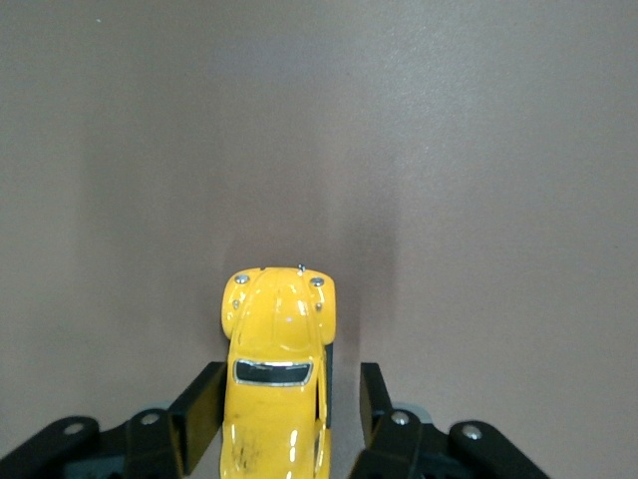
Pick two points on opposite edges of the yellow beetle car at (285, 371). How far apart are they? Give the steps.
Physical span: about 3.7 cm
Opposite edges: (228, 371), (330, 372)
Apparent span = sqrt((330 - 228)^2 + (372 - 371)^2) = 102 px
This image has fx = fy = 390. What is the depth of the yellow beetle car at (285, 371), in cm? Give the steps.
Distance from the camera = focal length * physical span / apparent span = 390 * 3.7 / 102 = 14.1 cm
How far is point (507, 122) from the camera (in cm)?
17.8
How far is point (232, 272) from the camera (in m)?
0.18
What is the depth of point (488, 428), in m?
0.10
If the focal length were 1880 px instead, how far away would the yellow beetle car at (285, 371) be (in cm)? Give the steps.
Distance from the camera = focal length * physical span / apparent span = 1880 * 3.7 / 102 = 68.2 cm
